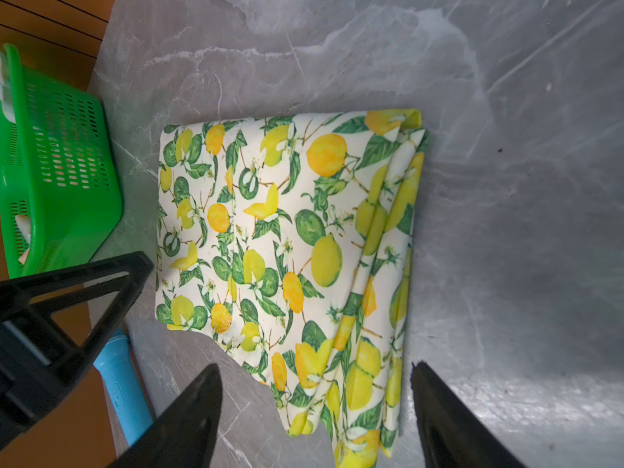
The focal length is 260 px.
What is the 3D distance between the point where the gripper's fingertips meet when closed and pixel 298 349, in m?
0.067

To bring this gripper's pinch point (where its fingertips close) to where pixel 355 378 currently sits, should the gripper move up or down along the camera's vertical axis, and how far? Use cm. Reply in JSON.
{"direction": "down", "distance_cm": 2.3}

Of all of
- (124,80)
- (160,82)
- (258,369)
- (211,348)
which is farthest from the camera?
(124,80)

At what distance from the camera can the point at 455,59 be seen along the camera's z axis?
12.0 cm

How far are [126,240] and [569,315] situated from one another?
483mm

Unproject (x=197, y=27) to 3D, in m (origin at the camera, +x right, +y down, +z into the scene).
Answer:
(-0.108, -0.182, 0.245)

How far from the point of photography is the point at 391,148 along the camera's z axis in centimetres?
11.9

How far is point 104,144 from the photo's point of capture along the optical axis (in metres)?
0.391

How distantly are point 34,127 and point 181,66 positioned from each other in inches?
8.55

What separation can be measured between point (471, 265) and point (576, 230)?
39 millimetres

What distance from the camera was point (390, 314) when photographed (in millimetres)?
133

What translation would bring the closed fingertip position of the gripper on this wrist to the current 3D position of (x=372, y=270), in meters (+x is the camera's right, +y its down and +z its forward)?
(0.029, -0.031, 0.038)

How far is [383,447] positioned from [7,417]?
192 millimetres

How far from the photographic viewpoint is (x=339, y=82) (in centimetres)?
15.8

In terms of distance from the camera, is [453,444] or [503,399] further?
[503,399]

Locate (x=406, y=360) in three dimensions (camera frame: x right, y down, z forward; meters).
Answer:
(0.053, 0.066, 0.148)

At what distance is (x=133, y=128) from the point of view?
1.159 ft

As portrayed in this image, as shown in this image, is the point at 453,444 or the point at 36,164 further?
the point at 36,164

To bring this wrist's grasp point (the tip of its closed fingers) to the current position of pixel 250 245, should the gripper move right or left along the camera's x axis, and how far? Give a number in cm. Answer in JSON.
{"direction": "left", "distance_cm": 4.5}

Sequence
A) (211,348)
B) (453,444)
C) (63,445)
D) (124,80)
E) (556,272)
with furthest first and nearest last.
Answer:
(63,445) → (124,80) → (211,348) → (556,272) → (453,444)

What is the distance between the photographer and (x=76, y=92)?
1.260 ft

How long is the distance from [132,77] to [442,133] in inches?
15.57

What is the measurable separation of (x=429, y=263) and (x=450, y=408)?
7.4 cm

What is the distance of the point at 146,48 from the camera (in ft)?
1.022

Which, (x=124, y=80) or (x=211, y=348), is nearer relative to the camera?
(x=211, y=348)

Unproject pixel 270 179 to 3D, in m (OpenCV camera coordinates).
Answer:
(-0.025, -0.032, 0.163)

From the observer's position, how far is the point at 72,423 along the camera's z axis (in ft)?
1.684
